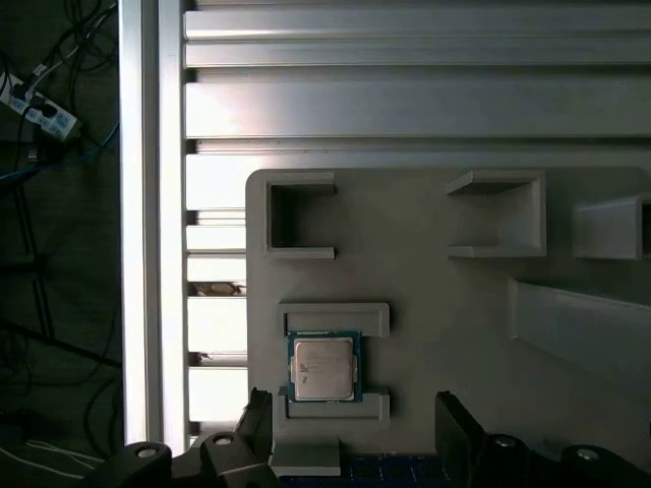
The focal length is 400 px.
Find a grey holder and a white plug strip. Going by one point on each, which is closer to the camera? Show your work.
Grey holder: pixel (502, 224), depth ≈ 20.8 cm
White plug strip: pixel (62, 126), depth ≈ 104.1 cm
Compare the depths: 20.8 < 104.1
Closer: grey holder
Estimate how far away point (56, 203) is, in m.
1.066
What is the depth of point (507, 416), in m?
0.217
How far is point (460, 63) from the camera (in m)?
0.221
